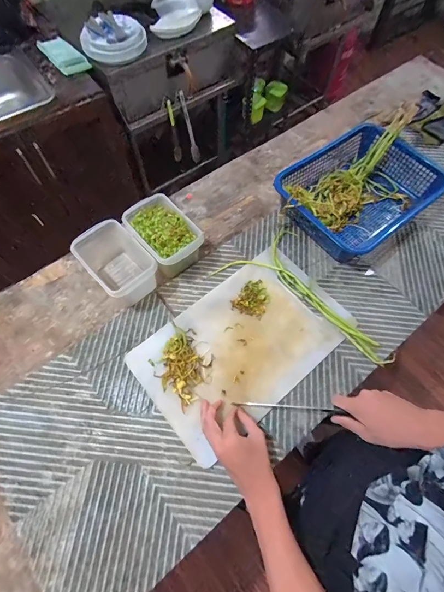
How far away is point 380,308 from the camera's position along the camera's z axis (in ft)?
2.153

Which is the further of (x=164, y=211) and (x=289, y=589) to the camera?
(x=164, y=211)

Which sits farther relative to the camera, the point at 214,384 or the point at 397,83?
the point at 397,83

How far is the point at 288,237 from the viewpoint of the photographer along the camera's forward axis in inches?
28.34

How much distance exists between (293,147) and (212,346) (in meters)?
0.593

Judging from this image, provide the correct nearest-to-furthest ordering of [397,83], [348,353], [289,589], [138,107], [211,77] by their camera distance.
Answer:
[289,589]
[348,353]
[397,83]
[138,107]
[211,77]

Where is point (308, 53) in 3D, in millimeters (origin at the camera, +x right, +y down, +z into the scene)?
(444, -1239, 1606)

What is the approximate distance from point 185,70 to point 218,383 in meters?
1.162

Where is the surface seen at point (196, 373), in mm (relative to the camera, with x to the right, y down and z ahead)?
(-46, 143, 587)

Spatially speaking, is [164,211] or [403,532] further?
[164,211]

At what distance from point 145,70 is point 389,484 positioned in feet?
4.553

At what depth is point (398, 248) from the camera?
2.338ft

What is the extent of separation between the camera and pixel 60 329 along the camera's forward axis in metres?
0.641

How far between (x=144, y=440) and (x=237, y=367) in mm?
205

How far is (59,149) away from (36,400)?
1000 mm

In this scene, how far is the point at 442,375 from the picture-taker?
1.581 meters

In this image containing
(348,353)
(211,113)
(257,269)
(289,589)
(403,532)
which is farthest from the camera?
(211,113)

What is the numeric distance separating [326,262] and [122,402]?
0.503 metres

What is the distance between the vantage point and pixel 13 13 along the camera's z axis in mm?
1143

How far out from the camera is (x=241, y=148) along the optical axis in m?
1.734

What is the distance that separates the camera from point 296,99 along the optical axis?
1.920 meters

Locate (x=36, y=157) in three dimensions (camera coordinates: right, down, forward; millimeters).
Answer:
(-678, -505, 1159)

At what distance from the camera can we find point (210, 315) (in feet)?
2.099
